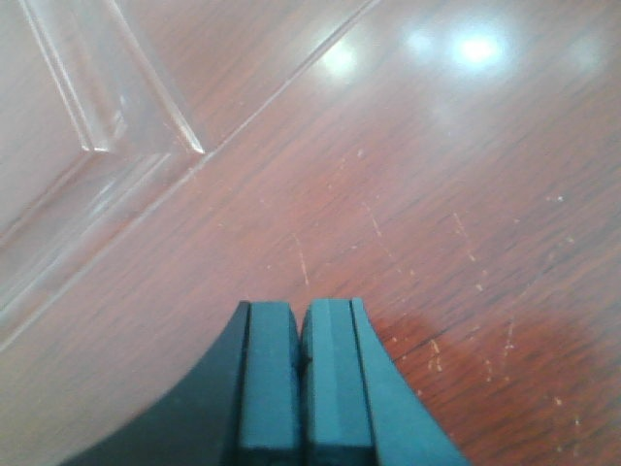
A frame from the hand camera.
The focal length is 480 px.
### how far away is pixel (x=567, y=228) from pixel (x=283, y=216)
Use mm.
91 mm.

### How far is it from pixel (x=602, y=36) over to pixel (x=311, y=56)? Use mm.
96 mm.

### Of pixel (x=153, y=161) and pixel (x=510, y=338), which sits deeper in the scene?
Pixel (x=153, y=161).

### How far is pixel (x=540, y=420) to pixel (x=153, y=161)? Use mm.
166 mm.

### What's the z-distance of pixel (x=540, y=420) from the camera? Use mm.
134 mm.

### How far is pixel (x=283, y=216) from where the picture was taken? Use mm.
176 mm.

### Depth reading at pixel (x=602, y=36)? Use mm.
149 mm.

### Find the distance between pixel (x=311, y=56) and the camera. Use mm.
186 mm.

